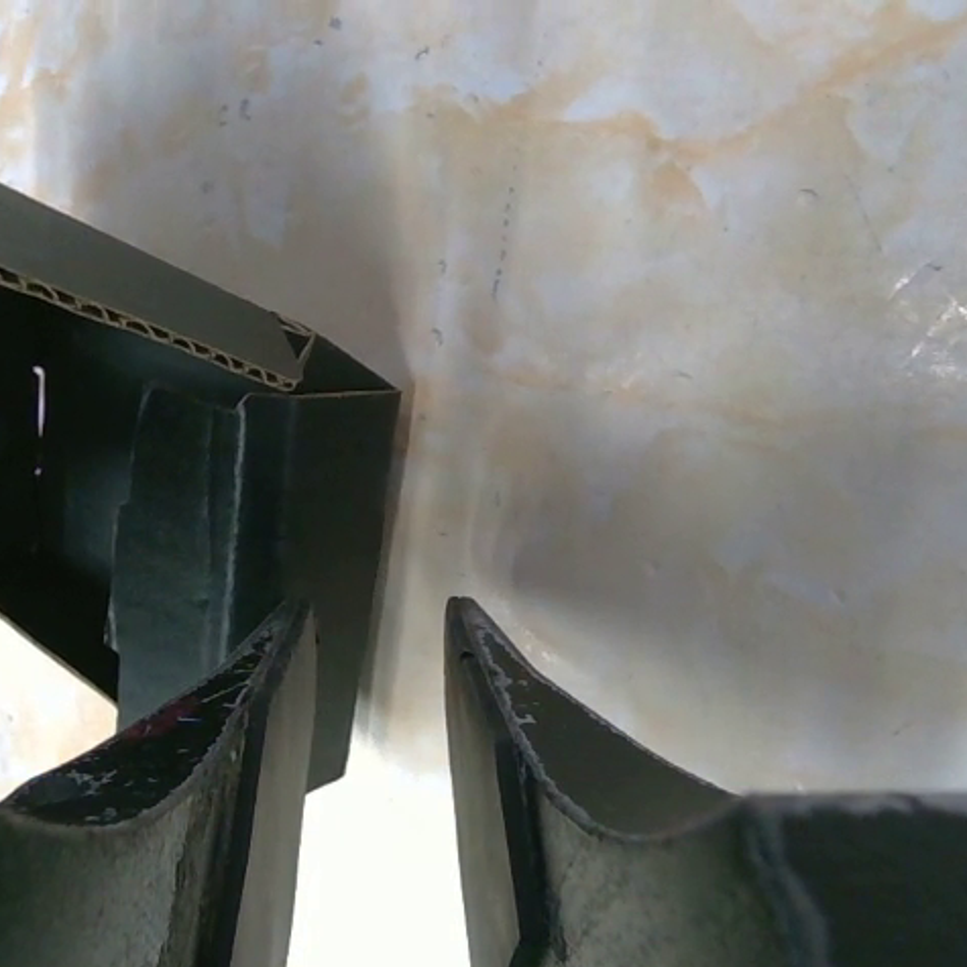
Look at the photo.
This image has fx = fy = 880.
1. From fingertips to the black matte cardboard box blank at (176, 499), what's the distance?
About 1.6 in.
